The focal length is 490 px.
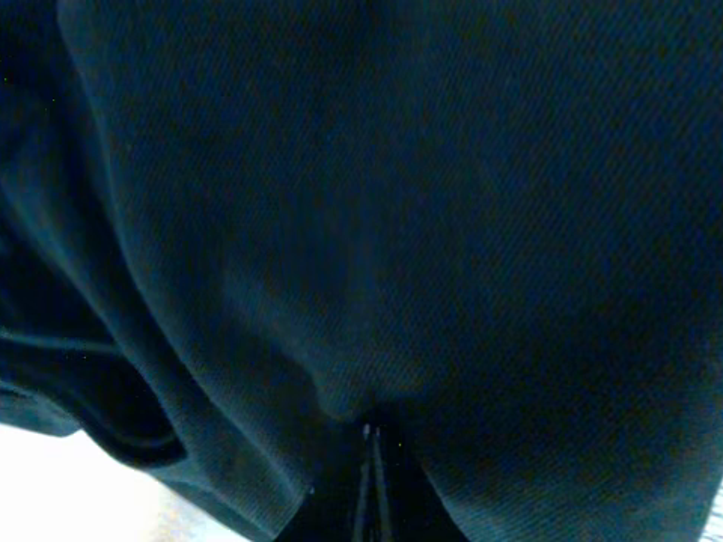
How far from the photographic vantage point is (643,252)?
77 mm

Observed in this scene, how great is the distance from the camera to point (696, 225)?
0.240 feet

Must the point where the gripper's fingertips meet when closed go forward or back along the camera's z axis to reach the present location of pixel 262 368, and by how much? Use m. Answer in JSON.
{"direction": "forward", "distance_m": 0.024}

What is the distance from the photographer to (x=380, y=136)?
90 millimetres

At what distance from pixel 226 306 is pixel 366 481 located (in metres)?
0.062

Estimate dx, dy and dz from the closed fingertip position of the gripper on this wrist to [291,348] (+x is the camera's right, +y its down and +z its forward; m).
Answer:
(-0.018, -0.017, 0.019)

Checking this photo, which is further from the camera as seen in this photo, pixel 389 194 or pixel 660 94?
pixel 389 194

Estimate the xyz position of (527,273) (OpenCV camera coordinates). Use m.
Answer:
(0.029, 0.000, 0.086)

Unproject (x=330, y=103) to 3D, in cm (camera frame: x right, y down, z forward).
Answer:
(-0.6, -3.2, 9.2)

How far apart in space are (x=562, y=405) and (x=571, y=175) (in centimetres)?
4.3

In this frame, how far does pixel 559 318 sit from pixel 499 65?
44mm

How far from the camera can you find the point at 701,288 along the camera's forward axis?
0.076m

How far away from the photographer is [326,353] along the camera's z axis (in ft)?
0.354

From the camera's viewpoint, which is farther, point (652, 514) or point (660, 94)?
point (652, 514)

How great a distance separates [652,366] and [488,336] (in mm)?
28

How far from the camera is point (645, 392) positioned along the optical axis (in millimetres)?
85

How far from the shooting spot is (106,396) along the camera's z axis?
0.173 m

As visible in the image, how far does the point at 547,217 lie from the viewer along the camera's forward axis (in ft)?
0.267

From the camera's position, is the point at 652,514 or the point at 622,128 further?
the point at 652,514

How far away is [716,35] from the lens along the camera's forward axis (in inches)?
2.52

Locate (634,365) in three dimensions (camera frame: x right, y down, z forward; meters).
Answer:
(0.048, 0.016, 0.084)

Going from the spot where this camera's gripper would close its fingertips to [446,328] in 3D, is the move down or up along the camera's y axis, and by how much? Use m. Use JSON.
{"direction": "up", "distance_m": 0.023}

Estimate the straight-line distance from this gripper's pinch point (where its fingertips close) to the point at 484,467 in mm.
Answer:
25
